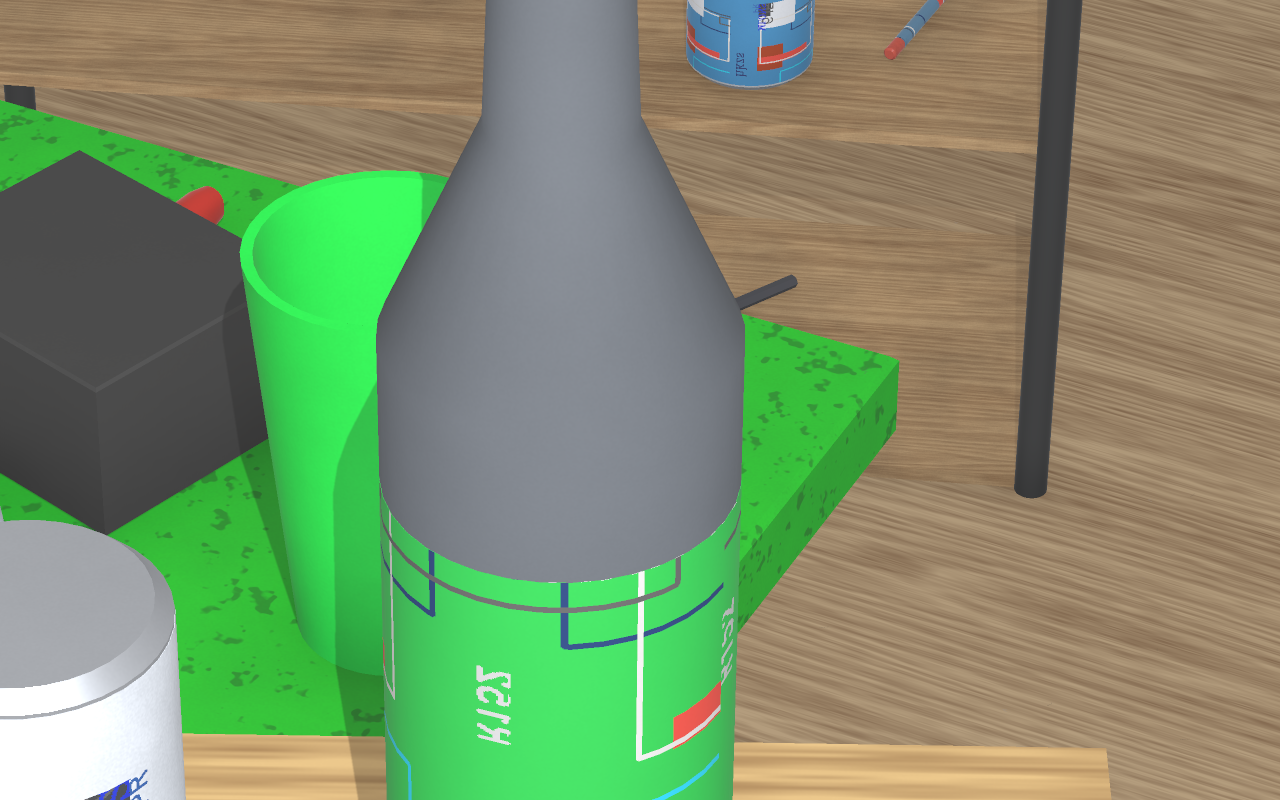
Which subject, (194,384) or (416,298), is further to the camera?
(194,384)

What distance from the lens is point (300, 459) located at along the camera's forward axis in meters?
1.194

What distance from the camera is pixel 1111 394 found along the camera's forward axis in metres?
2.728

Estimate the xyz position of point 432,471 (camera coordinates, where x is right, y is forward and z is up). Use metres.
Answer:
(-0.042, 1.008, -0.014)

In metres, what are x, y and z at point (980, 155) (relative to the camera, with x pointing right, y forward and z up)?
(0.200, 2.923, 0.144)

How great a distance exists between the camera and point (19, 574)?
1.058 meters

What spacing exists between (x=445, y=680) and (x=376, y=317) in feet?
0.689

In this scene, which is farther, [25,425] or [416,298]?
[25,425]

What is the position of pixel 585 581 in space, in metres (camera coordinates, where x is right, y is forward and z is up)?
(-0.011, 1.012, -0.037)

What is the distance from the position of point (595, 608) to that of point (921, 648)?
1.537 metres

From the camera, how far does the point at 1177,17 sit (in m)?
3.053

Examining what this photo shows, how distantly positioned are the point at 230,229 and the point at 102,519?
0.145 meters

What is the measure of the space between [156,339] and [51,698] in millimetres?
250

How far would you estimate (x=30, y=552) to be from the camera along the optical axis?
1064mm

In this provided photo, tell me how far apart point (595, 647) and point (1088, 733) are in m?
1.490

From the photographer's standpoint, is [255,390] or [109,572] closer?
[109,572]

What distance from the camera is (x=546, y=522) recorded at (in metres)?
1.003

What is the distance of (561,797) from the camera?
1045 millimetres

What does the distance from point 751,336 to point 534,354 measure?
1.205 feet

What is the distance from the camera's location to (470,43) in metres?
2.601

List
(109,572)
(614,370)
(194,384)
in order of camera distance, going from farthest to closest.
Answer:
1. (194,384)
2. (109,572)
3. (614,370)

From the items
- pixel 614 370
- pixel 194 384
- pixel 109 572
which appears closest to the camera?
pixel 614 370

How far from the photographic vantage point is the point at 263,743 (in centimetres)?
120.4
